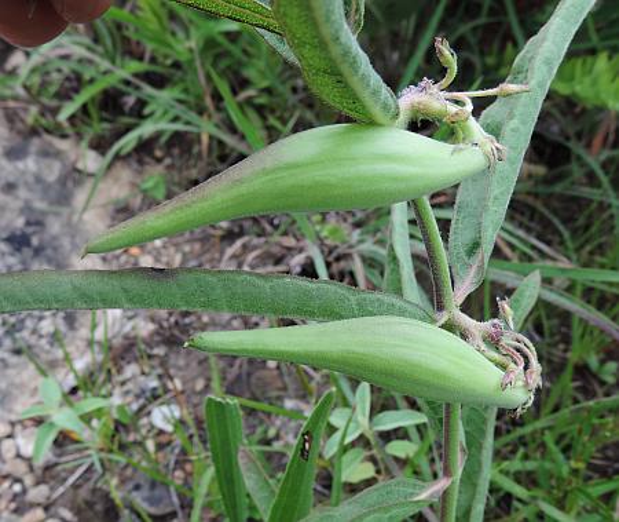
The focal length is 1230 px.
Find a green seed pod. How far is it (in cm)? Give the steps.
Location: (308, 179)
Endpoints: (88, 243), (479, 149)
Apparent span = √((479 − 88)² + (243 − 149)²) = 402 px
Actual span ≈ 8.8 cm
Distance from the camera = focal length × actual span ÷ apparent span = 1230 × 8.8 ÷ 402 = 26.9 cm
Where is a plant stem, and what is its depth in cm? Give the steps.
Location: (435, 255)
Endpoints: (421, 197), (449, 311)
Apparent span = √((449 − 421)² + (311 − 197)²) = 117 px
Actual span ≈ 3.0 cm
Distance from the camera = focal length × actual span ÷ apparent span = 1230 × 3.0 ÷ 117 = 31.5 cm
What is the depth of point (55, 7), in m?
0.317
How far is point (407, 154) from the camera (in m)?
0.268
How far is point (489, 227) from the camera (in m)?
0.338
